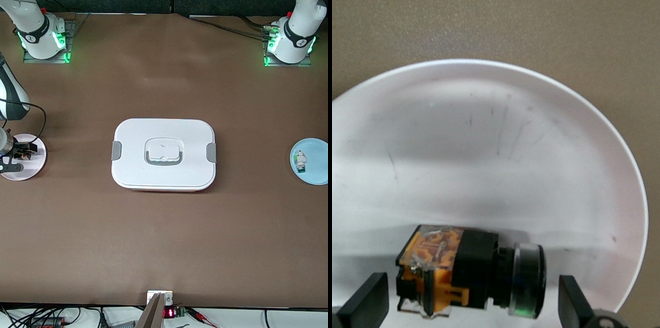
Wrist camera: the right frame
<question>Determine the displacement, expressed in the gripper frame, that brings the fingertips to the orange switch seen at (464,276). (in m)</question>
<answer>0.00 left / 0.02 up / 0.03 back</answer>
